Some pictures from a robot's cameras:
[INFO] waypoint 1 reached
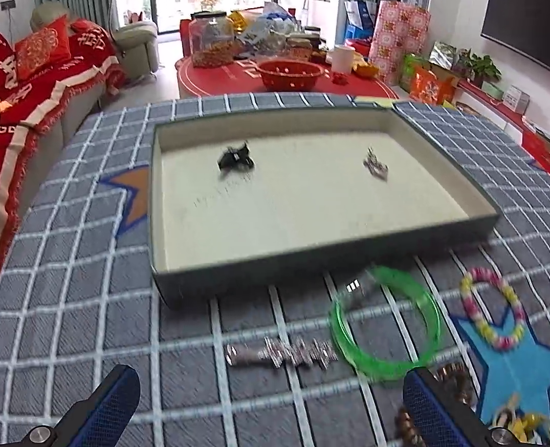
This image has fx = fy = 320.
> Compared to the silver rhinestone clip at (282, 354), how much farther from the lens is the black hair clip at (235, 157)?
~122 mm
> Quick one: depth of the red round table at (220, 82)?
~879 mm
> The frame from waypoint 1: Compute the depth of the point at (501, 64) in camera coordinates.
~1686 mm
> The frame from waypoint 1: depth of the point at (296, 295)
~201 mm
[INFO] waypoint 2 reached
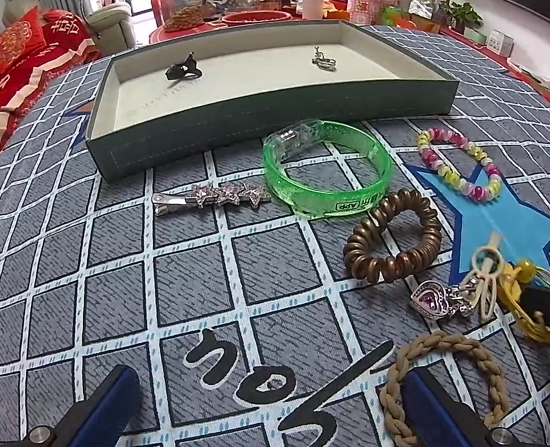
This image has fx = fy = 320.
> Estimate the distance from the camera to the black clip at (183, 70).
~278 mm
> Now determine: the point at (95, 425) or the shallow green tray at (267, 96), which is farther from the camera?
the shallow green tray at (267, 96)
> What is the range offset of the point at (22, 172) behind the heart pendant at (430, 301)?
~96 mm
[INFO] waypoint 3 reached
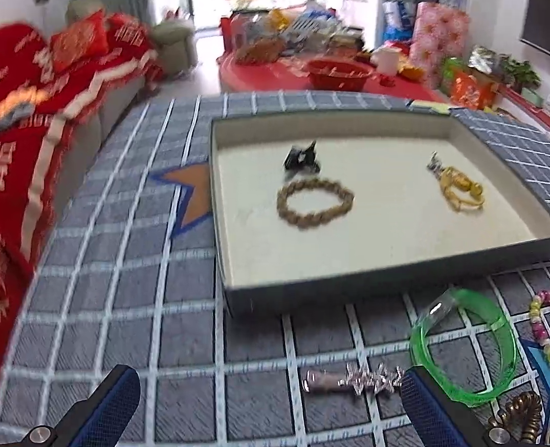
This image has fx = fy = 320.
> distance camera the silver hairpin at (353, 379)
~147 mm
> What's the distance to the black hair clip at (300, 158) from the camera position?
~272 mm
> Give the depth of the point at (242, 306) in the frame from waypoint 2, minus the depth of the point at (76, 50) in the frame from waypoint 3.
-1330 mm
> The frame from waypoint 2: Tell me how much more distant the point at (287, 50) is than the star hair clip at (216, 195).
~178 mm
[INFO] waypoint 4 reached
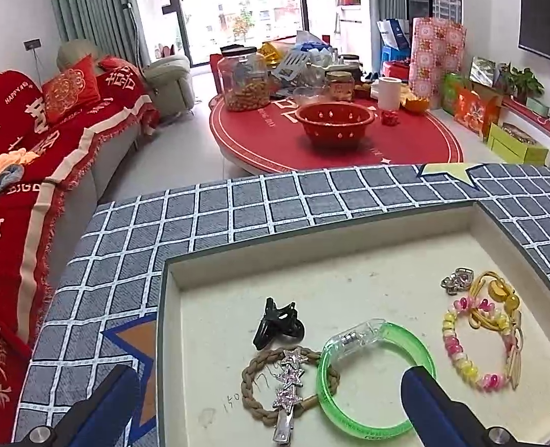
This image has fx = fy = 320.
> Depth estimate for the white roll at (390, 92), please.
~888 mm
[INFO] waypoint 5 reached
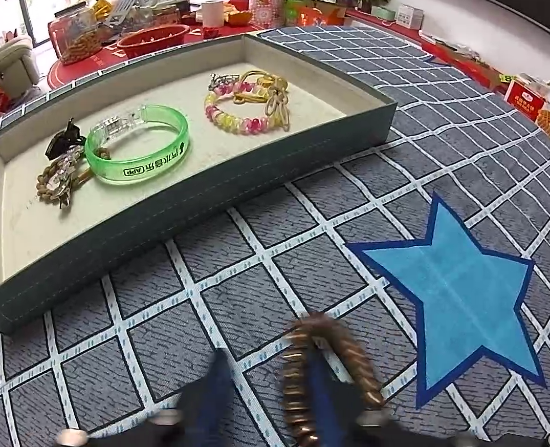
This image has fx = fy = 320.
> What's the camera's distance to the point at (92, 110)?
~261 mm
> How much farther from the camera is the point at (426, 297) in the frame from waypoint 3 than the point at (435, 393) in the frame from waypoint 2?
105 mm
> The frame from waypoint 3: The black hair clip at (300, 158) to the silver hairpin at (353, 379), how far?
~186 mm
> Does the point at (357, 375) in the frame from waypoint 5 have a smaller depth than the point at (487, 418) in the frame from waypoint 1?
yes
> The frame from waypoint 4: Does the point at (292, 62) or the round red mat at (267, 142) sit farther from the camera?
the point at (292, 62)
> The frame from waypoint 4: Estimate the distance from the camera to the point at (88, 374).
~194 mm
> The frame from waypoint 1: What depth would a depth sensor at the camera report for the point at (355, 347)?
~160 mm
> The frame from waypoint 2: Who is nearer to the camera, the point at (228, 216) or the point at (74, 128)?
the point at (228, 216)
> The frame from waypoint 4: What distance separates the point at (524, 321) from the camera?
~188 mm
